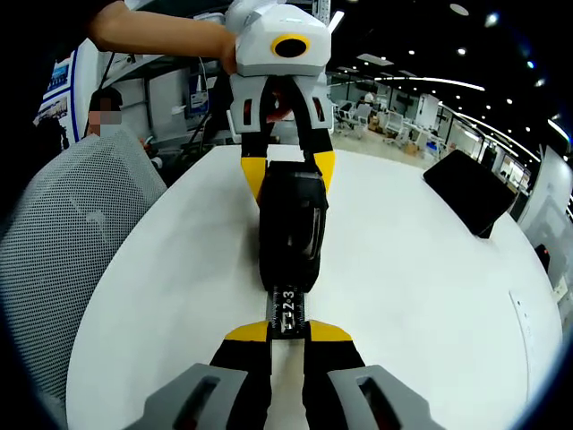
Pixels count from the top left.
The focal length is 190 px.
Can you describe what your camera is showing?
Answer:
My gripper and another white gripper are holding a black object with a numbered strip above a white table, with a mesh chair to the left and an office behind.
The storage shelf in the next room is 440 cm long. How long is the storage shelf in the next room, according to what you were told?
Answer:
The storage shelf in the next room is 440 cm long.
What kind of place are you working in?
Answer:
An open office or workshop
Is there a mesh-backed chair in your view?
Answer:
Yes, on the left.
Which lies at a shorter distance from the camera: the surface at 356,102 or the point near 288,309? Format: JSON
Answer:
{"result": "point near 288,309"}
